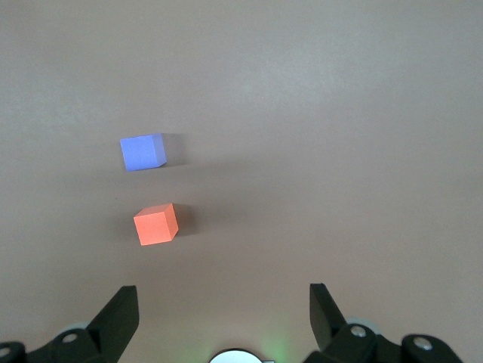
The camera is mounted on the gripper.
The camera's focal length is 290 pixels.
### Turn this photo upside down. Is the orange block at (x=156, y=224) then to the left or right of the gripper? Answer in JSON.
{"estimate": "right"}

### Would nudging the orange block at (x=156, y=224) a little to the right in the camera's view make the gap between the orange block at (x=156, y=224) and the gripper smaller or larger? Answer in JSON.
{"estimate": "smaller"}

